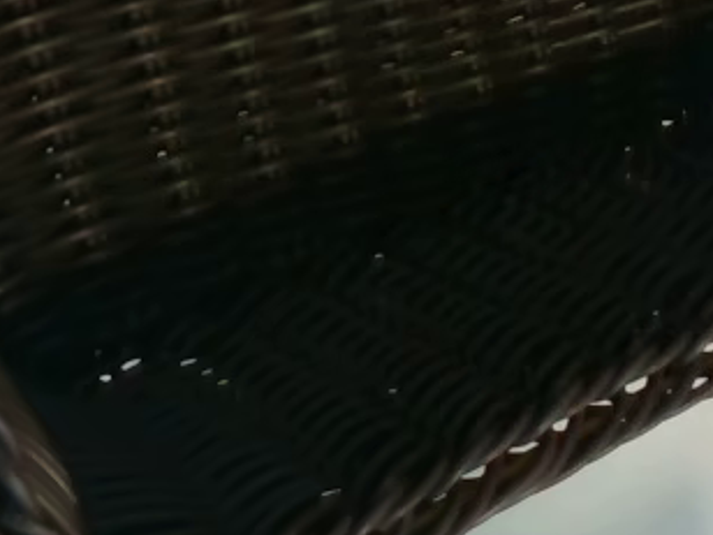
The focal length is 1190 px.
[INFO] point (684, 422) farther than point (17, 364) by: 11.2 centimeters
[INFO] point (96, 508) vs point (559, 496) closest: Point (96, 508)
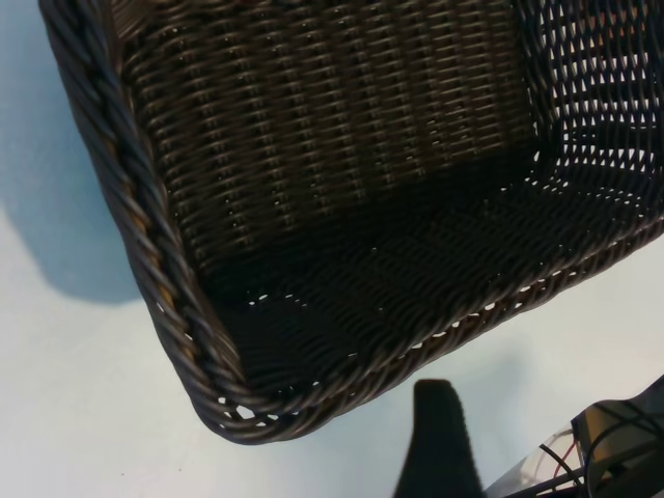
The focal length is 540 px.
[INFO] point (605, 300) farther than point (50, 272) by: 17.5 centimeters
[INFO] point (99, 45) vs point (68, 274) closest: Point (99, 45)
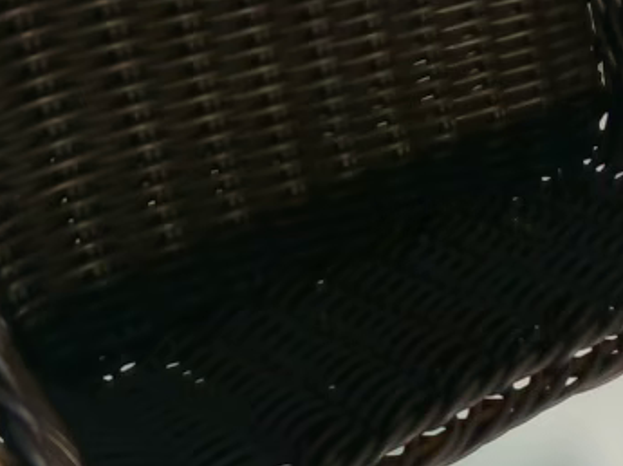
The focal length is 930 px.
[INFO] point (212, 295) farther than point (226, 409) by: 4.2 centimeters
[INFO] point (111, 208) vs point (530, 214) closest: Point (111, 208)
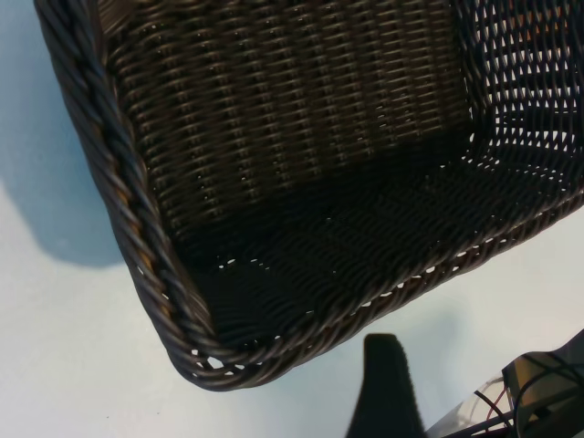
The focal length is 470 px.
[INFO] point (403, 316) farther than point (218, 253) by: 7.6 centimeters
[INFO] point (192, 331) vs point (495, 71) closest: Point (192, 331)
